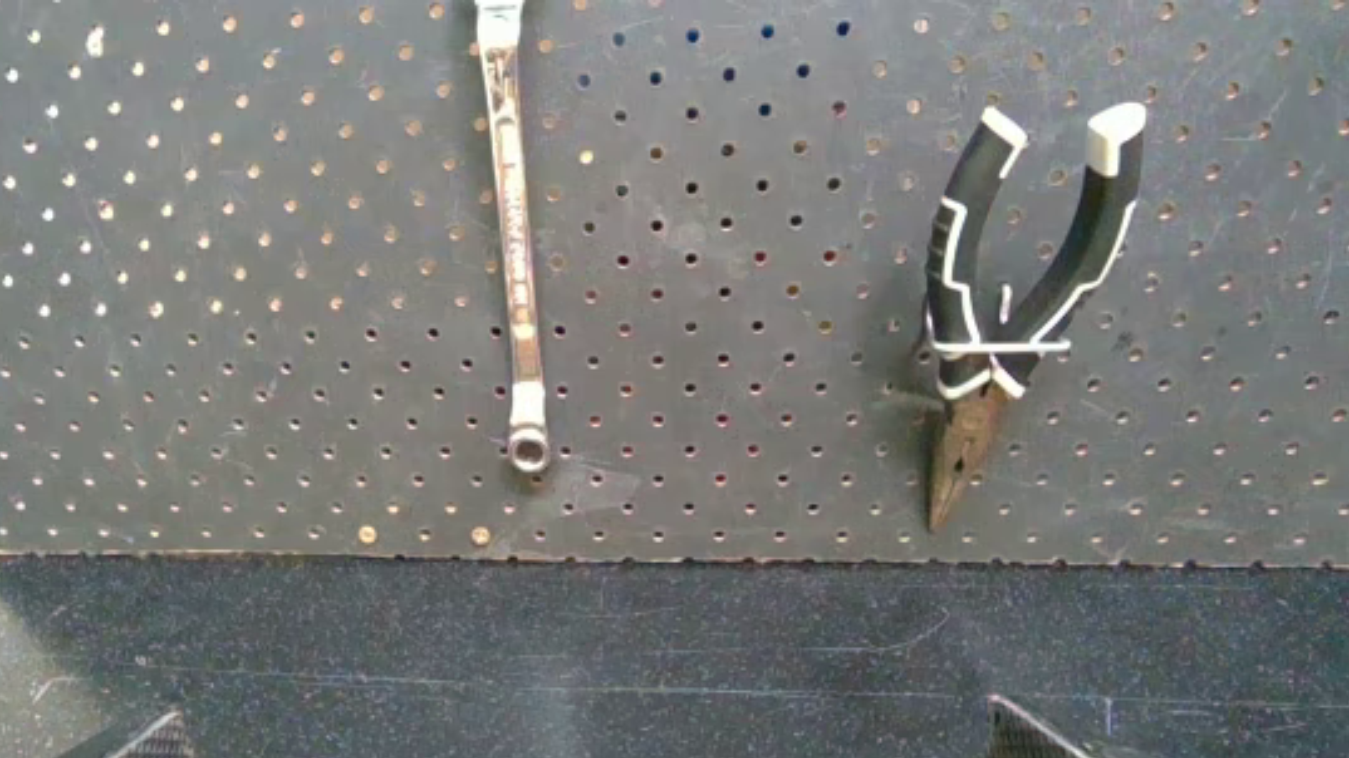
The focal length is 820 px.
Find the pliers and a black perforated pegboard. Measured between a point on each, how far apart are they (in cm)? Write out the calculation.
Pliers: pixel (991, 340), depth ≈ 29.4 cm
Black perforated pegboard: pixel (164, 186), depth ≈ 32.2 cm
Difference in the image plane ≈ 32.0 cm
Depth difference = 32.2 - 29.4 = 2.8 cm
Straight-line distance = √(difference in the image plane² + depth difference²) = √(32.0² + 2.8²) = 32.1 cm
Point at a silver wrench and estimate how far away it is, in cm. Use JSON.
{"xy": [498, 89], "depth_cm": 28.5}
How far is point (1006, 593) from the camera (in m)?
0.33
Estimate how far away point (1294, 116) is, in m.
0.28
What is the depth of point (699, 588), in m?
0.35
